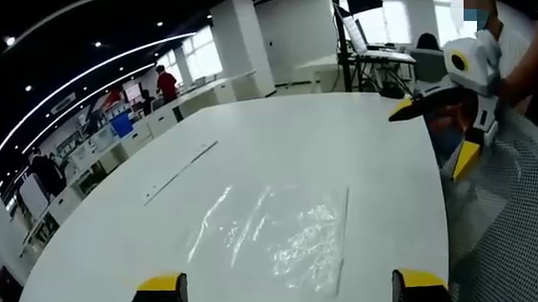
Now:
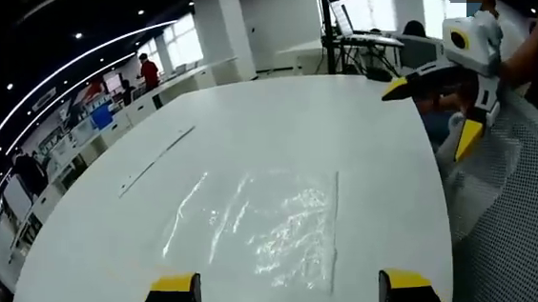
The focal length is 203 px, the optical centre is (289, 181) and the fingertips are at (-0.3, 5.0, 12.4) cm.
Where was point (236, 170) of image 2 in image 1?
[256, 183]
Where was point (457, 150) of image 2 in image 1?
[454, 169]
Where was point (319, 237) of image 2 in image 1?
[328, 247]
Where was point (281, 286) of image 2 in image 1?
[294, 289]
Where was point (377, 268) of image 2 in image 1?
[390, 269]
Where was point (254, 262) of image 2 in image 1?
[270, 267]
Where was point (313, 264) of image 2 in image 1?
[322, 270]
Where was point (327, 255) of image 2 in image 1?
[335, 263]
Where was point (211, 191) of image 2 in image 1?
[234, 203]
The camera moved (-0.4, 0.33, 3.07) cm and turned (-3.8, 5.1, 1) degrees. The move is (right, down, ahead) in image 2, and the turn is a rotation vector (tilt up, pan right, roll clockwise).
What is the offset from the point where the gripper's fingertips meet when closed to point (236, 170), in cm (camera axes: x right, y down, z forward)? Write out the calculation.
Same point in image 1: (256, 183)
Lens distortion: small
Without the rotation = (256, 183) rotated by (3.8, -5.1, -1) degrees = (237, 170)
Parallax in x = 237 - 236 = 1 px, too small to triangulate
Depth ≈ 32.1 cm
Right of the camera ≈ -8.7 cm
Down from the camera ≈ -1.9 cm
Offset = (right, down, depth) - fingertips = (-8.7, -1.9, 32.1) - (-0.3, 5.0, 12.4) = (-8.4, -6.9, 19.7) cm
Between the fingers? no
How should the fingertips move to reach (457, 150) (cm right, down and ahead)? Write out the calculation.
Same point in image 1: (454, 169)
Lens distortion: too large to triangulate
Depth ≈ 15.5 cm
Right of the camera ≈ 17.5 cm
Down from the camera ≈ -3.3 cm
Offset = (right, down, depth) - fingertips = (17.5, -3.3, 15.5) - (-0.3, 5.0, 12.4) = (17.8, -8.3, 3.1) cm
Between the fingers? no
